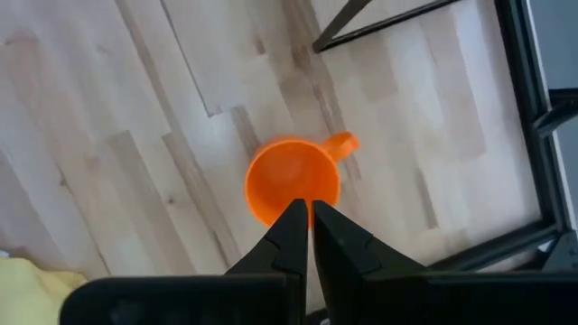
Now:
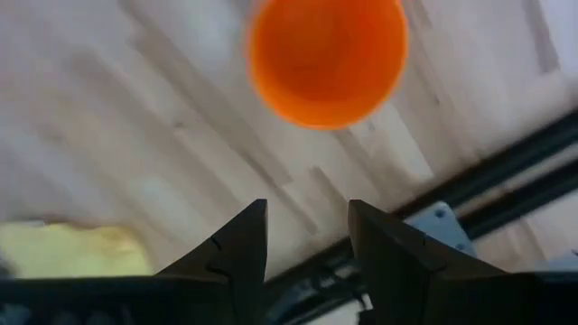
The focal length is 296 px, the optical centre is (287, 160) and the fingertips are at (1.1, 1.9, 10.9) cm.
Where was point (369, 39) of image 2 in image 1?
[320, 181]
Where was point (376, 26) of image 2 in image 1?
[324, 175]
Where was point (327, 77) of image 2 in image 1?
[289, 196]
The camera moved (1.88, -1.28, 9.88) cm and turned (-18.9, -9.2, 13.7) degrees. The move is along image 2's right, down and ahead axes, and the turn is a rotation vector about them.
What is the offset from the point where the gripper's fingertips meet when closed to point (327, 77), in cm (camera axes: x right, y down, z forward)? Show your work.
Same point in image 1: (289, 196)
Lens distortion: small, but the point shifts too little to triangulate reliably
Depth ≈ 24.3 cm
Right of the camera = (x - centre x) × depth / focal length = (327 - 287) × 24.3 / 296 = 3.3 cm
Down from the camera = (y - centre y) × depth / focal length = (77 - 160) × 24.3 / 296 = -6.8 cm
Offset = (right, down, depth) - fingertips = (3.3, -6.8, 24.3) - (1.1, 1.9, 10.9) = (2.2, -8.7, 13.4) cm
Between the fingers? no
